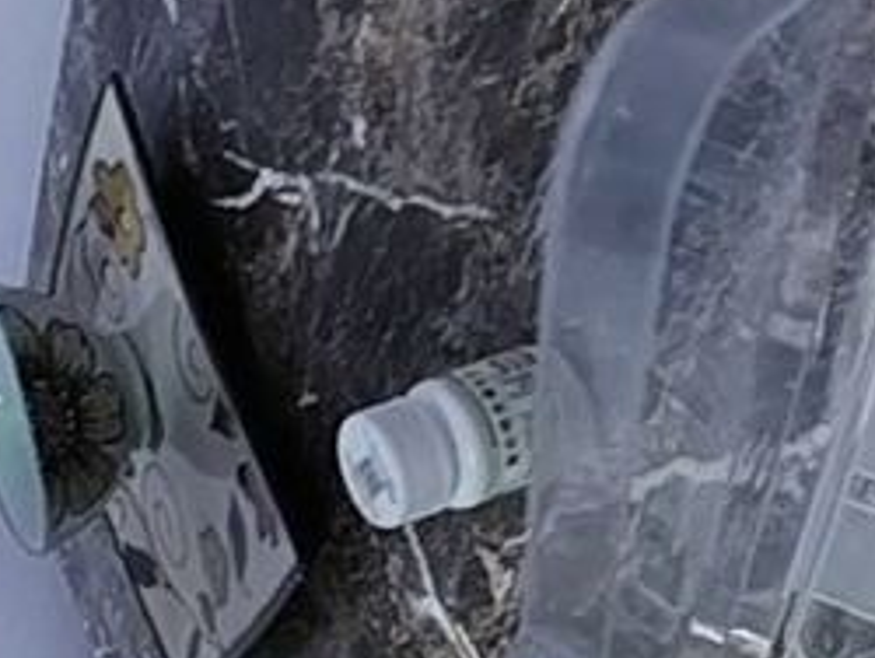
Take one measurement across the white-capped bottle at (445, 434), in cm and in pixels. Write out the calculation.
True size ≈ 2.7 cm
Edges: (427, 384), (472, 505)
Apparent size = √((472 - 427)² + (505 - 384)²) = 129 px
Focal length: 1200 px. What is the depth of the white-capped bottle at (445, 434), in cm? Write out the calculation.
Depth = focal length × true size / apparent size = 1200 × 2.7 / 129 = 25.1 cm
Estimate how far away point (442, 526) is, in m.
0.323
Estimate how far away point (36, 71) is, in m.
0.598
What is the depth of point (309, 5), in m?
0.342
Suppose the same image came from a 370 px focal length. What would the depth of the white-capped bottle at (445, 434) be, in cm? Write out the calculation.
Depth = focal length × true size / apparent size = 370 × 2.7 / 129 = 7.7 cm
